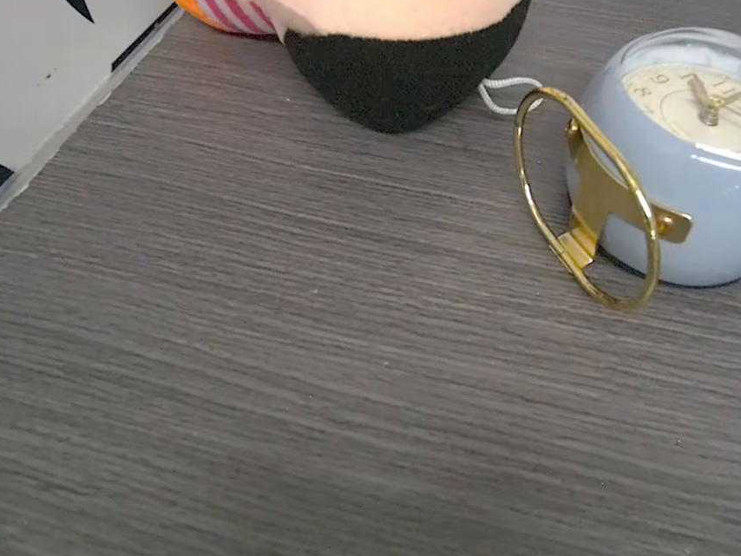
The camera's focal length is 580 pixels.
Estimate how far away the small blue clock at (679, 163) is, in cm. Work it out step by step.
Real span ~ 8.4 cm
Opposite edges: (621, 48), (737, 279)
Span in the image = sqrt((737 - 621)**2 + (279 - 48)**2) = 258 px
Distance from the camera = focal length * real span / span in the image = 580 * 8.4 / 258 = 18.9 cm
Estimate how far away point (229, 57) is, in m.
0.296
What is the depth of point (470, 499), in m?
0.163
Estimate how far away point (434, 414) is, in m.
0.178
